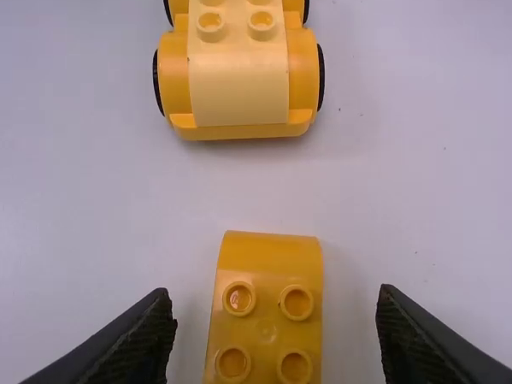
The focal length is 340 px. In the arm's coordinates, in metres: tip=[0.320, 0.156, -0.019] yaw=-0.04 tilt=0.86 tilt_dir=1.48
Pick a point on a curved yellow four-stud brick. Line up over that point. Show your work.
Curved yellow four-stud brick: pixel (266, 332)
Going straight down, the gripper lands at: (275, 305)
Gap right in the image ≈ -0.003 m
Gap up in the image ≈ -0.007 m
Image right, in the arm's axes = (cos(yaw), sin(yaw)) = (cos(-0.04), sin(-0.04)) = (0.999, -0.040)
Image up, in the arm's axes = (-sin(yaw), cos(yaw)) = (0.040, 0.999)
Move = gap right * image right + gap up * image up = -0.003 * (0.999, -0.040) + (-0.007) * (0.040, 0.999) = (-0.003, -0.007) m
New position = tip + move = (0.320, 0.156) + (-0.003, -0.007) = (0.317, 0.149) m
Length of the move = sqrt((-0.003)^2 + (-0.007)^2) = 0.008 m
Lined up before moving (within 0.02 m)? 0.008 < 0.02, so yes
